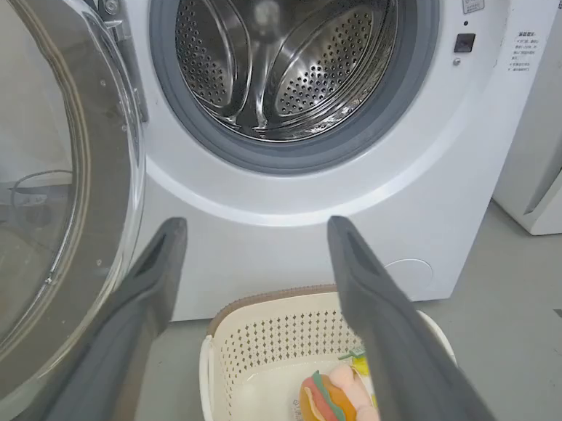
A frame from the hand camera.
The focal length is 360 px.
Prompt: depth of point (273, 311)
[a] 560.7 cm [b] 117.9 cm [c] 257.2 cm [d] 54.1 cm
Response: [d]

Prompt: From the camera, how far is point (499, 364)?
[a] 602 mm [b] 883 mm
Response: [a]

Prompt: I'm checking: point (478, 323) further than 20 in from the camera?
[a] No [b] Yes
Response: [b]

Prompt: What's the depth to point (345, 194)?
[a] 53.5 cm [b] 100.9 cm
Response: [a]

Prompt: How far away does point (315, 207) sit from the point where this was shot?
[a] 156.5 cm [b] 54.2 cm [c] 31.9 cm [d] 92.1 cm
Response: [b]

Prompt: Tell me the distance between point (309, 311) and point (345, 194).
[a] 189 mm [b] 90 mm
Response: [a]

